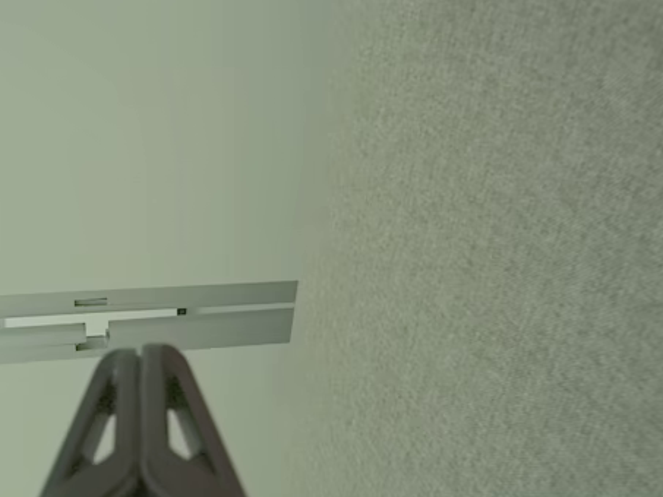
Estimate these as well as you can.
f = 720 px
* **the point at column 211, row 240 depth:** 74.7 cm
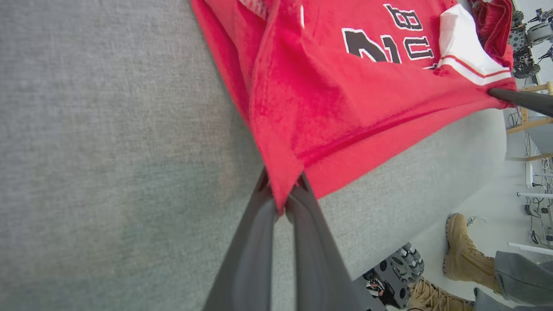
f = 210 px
* **the point at column 192, row 87 depth:** 11.8 cm
